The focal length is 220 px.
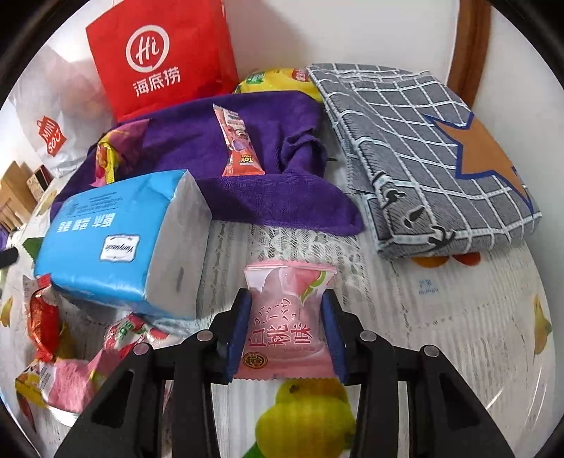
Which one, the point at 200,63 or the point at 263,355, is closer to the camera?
the point at 263,355

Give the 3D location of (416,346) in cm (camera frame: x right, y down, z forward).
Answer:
(8.1, 6.7, 10.5)

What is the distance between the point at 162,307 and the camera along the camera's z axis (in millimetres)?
90

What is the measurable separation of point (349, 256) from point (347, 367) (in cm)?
9.0

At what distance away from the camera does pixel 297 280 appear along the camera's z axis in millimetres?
110

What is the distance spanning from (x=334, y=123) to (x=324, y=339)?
239mm

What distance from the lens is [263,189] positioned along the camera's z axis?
14.2cm

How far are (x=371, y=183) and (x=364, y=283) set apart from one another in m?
0.068

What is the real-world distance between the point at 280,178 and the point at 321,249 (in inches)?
2.20

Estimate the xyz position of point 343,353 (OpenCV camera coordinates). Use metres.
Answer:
(0.021, 0.041, 0.069)

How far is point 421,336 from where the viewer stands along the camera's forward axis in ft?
0.356

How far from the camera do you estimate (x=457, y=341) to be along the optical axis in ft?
0.333

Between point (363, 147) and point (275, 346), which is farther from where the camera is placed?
point (363, 147)

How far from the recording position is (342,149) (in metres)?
0.218

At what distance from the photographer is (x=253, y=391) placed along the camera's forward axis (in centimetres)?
9.9

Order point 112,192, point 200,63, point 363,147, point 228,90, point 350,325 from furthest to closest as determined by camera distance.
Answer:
point 228,90 > point 200,63 > point 363,147 > point 112,192 > point 350,325

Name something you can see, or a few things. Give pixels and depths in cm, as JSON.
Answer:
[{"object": "pink peach candy packet", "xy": [287, 321], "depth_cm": 9.7}, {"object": "yellow bag", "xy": [275, 78], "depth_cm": 27.0}, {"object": "long orange stick packet", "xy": [236, 141], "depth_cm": 19.0}, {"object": "folded grey checked cloth", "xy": [423, 148], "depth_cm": 18.2}, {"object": "blue tissue pack", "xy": [123, 240], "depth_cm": 8.9}]

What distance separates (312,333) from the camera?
9.4 cm
